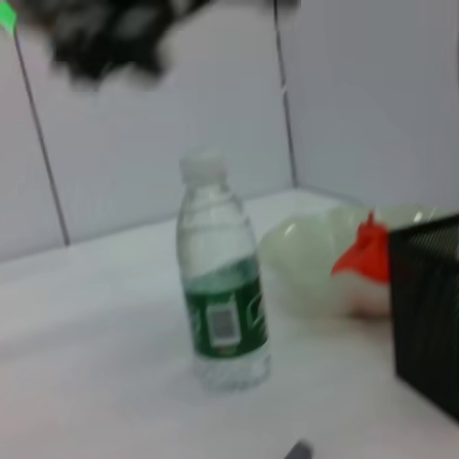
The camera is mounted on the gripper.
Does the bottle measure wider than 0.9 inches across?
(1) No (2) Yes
(2) Yes
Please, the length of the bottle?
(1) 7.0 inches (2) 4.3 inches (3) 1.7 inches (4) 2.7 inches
(1) 7.0 inches
